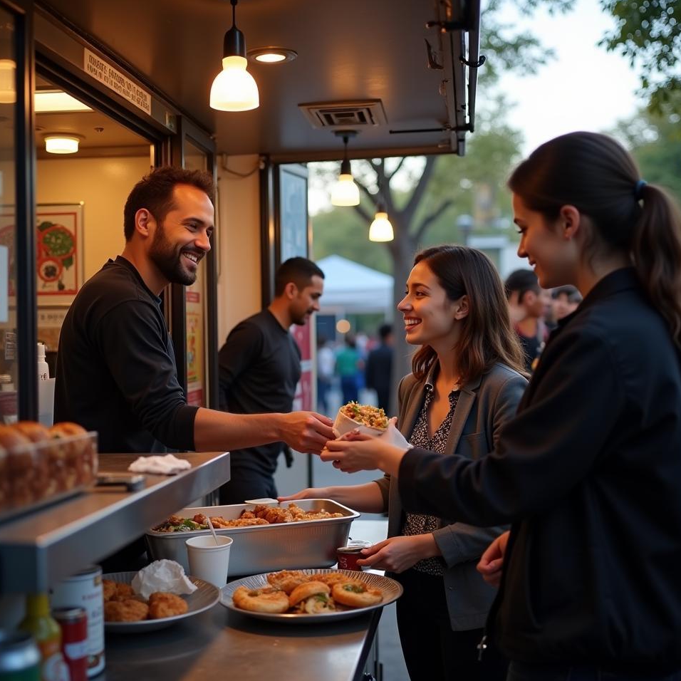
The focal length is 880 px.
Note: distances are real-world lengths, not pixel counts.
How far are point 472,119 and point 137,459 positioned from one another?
3386mm

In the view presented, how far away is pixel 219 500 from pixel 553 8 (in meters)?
8.61

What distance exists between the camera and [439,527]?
2970 mm

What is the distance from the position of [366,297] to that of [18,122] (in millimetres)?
15145

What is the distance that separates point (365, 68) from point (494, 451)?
2.79 metres

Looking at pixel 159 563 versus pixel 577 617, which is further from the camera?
pixel 159 563

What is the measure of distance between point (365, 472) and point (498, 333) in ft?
31.1

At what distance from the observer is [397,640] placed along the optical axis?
19.3 feet

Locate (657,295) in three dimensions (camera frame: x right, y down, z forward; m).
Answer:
(0.68, -0.10, 1.87)

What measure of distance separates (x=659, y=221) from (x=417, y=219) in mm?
36959

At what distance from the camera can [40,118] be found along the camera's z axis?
16.3 feet

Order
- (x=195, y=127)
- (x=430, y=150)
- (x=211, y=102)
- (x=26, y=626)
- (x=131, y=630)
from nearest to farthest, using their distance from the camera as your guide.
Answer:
(x=26, y=626) < (x=131, y=630) < (x=211, y=102) < (x=195, y=127) < (x=430, y=150)

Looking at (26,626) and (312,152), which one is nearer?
(26,626)

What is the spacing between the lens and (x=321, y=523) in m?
3.04

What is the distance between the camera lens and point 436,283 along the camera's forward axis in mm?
3128

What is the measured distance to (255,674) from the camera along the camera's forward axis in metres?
2.18

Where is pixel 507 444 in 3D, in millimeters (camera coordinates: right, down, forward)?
(360, 223, 1891)

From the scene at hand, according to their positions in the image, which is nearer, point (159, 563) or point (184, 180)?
point (159, 563)

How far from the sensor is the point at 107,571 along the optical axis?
311cm

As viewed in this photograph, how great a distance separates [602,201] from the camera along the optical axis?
1.91 meters

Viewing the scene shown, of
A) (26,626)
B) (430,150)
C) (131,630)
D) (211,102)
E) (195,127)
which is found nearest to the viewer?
(26,626)

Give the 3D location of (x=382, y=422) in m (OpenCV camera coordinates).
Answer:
(0.14, 0.26, 2.81)

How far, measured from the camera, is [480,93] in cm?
1504
